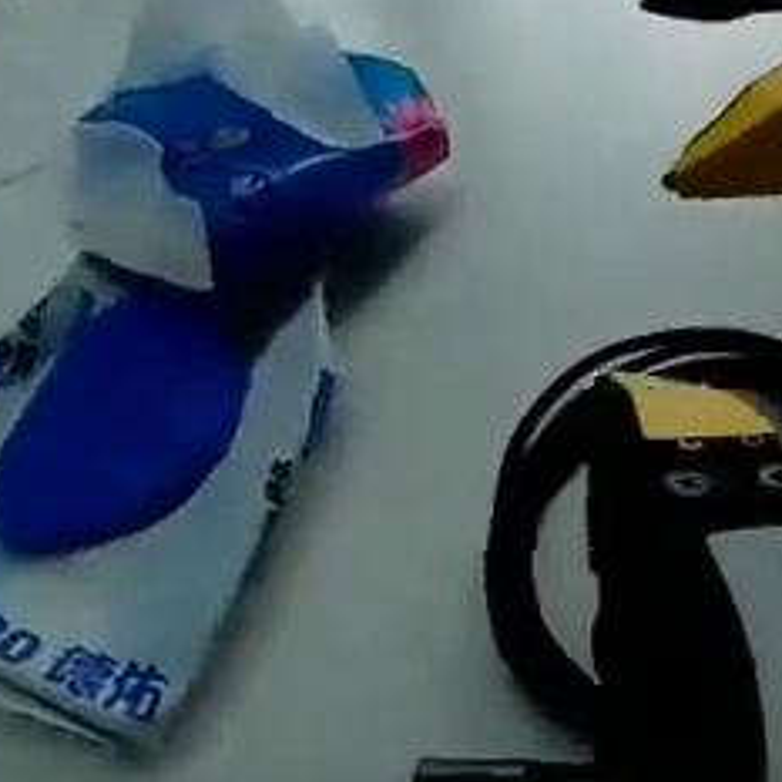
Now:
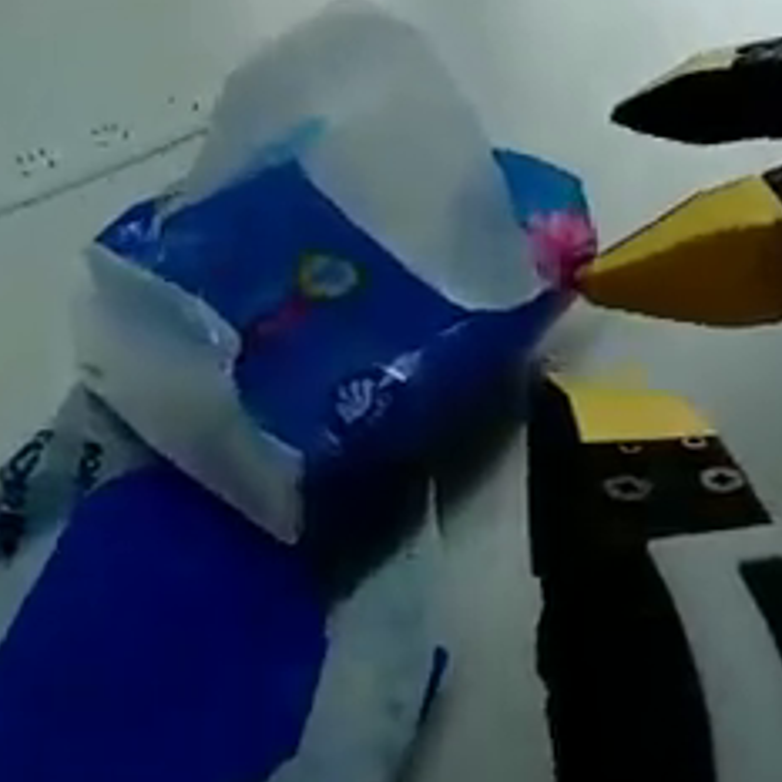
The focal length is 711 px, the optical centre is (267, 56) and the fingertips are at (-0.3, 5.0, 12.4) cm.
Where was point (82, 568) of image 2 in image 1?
[77, 370]
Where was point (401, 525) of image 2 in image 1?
[295, 300]
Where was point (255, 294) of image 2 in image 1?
[181, 131]
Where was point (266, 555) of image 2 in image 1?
[201, 328]
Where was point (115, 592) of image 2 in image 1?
[99, 374]
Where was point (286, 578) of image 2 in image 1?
[216, 343]
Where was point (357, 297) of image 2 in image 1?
[248, 145]
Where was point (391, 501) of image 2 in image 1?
[289, 291]
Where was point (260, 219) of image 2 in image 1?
[181, 108]
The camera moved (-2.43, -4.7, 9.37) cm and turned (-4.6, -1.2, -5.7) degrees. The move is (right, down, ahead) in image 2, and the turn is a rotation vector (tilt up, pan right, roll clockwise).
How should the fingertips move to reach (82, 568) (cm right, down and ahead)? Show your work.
Match in image 1: (77, 370)
Lens distortion: too large to triangulate
Estimated depth ~ 14.1 cm
Right of the camera ~ -4.7 cm
Down from the camera ~ 13.0 cm
Offset = (right, down, depth) - fingertips = (-4.7, 13.0, 14.1) - (-0.3, 5.0, 12.4) = (-4.4, 8.0, 1.7) cm
Would closing now pinch that exact spot? no
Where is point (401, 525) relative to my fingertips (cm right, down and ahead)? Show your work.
Match in image 1: (295, 300)
Lens distortion: too large to triangulate
Estimated depth ~ 14.3 cm
Right of the camera ~ 3.2 cm
Down from the camera ~ 11.4 cm
Offset = (right, down, depth) - fingertips = (3.2, 11.4, 14.3) - (-0.3, 5.0, 12.4) = (3.5, 6.4, 1.9) cm
Would closing now pinch that exact spot? no
